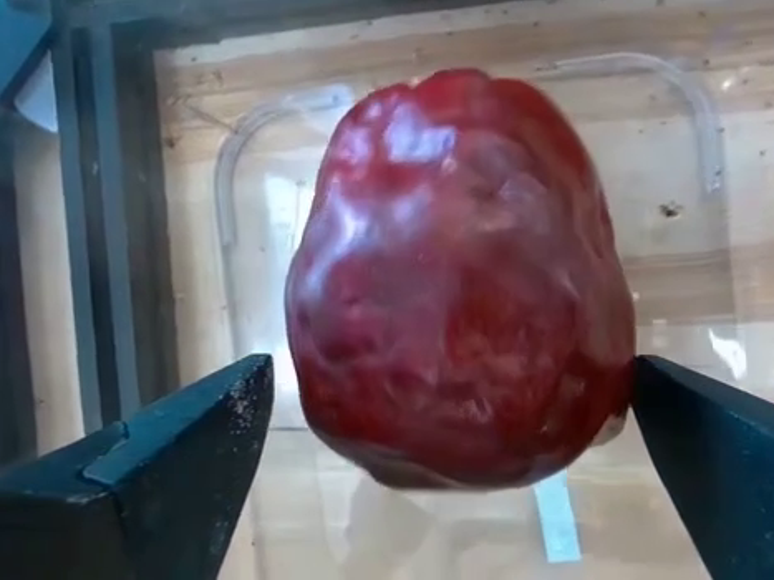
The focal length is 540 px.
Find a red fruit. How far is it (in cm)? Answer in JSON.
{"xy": [461, 325], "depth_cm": 8.3}
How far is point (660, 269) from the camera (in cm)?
15.0
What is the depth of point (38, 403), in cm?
18.3
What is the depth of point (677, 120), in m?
0.148
